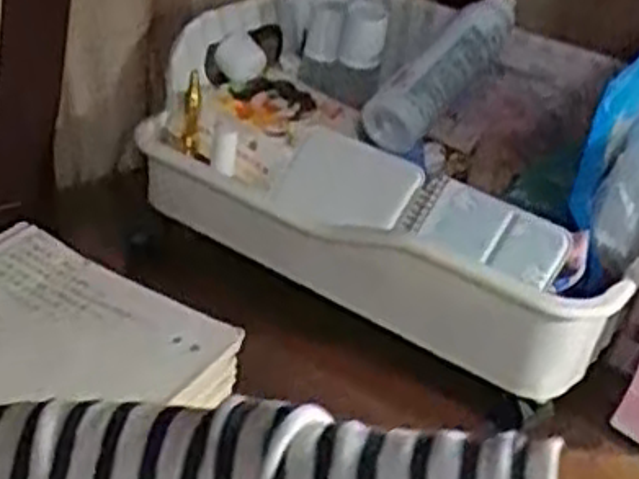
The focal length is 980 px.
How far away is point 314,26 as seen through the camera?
793mm

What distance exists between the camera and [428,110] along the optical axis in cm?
71.5

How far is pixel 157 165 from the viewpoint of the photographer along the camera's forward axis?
720 mm

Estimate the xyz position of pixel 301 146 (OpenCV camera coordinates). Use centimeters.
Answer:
(-1.3, -6.4, 69.1)

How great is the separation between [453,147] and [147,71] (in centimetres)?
25.9

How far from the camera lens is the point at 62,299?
592mm

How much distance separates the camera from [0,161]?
0.707m

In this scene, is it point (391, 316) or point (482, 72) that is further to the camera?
point (482, 72)

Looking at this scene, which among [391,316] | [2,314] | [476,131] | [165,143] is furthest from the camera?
[476,131]

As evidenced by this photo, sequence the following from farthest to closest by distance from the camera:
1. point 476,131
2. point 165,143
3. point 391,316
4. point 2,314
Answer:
point 476,131 → point 165,143 → point 391,316 → point 2,314

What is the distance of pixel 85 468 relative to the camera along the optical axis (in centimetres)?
24.6

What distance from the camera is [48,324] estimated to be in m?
0.589

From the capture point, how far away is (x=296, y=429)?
248 millimetres

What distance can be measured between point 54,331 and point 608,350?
1.235 feet

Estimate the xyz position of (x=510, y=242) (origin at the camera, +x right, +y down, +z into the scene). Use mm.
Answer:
(116, 3, 613)

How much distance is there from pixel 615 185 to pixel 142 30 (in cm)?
39.2

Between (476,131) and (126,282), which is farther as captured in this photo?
(476,131)

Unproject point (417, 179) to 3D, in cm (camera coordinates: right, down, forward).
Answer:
(6.3, -3.9, 65.1)

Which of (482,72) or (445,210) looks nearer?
(445,210)

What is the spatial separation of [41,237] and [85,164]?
237mm

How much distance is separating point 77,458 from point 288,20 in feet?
2.026

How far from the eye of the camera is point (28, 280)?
1.985 ft

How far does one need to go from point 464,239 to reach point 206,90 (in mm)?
231
